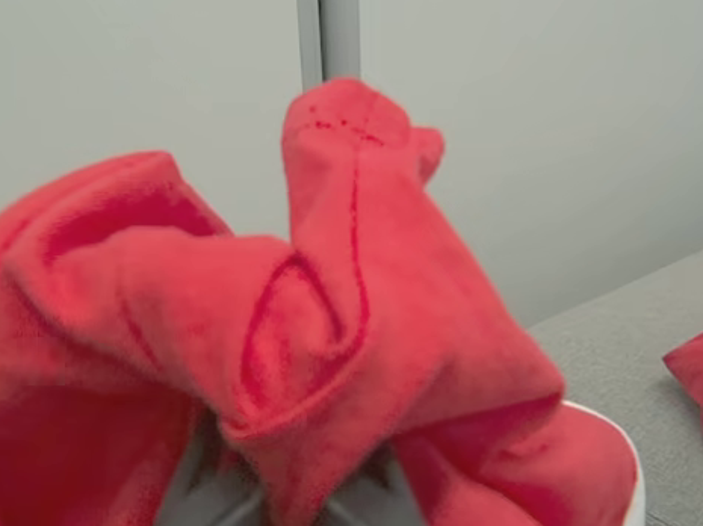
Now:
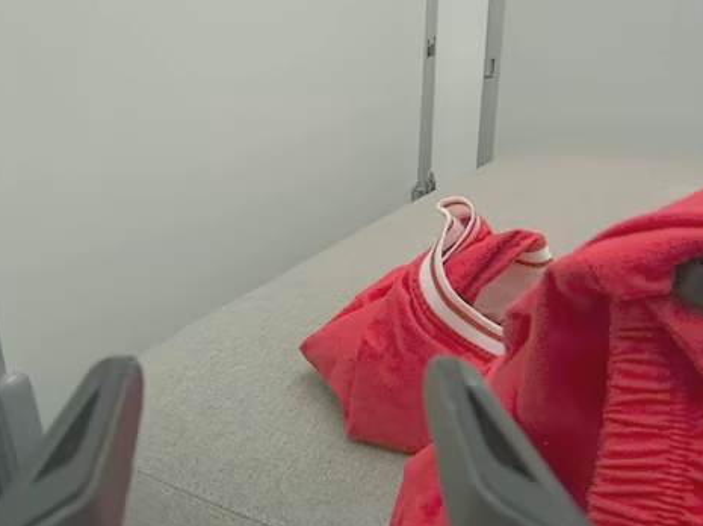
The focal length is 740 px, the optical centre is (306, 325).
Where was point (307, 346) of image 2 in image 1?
[670, 358]
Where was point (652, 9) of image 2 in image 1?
out of view
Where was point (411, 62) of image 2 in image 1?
out of view
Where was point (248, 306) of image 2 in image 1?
[600, 310]
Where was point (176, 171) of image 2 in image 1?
[527, 175]
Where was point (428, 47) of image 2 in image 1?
out of view
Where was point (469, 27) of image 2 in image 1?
out of view
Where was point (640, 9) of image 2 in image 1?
out of view
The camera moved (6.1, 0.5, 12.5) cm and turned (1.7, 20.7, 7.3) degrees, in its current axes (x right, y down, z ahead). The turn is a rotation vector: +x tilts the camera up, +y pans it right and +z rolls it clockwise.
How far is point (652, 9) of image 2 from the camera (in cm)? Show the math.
Match in image 1: out of view, so can't triangulate
Depth ≈ 113.9 cm
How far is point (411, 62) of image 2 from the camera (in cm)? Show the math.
Match in image 1: out of view, so can't triangulate
Depth ≈ 137.0 cm
